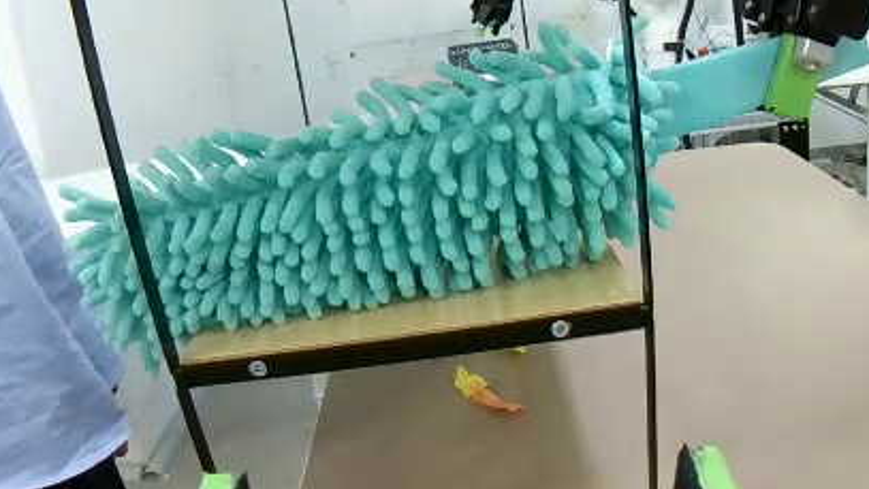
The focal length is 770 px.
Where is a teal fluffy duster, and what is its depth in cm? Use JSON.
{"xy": [466, 176], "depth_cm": 29.0}
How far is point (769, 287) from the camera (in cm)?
63.9
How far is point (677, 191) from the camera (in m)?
0.915
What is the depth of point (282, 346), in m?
0.322
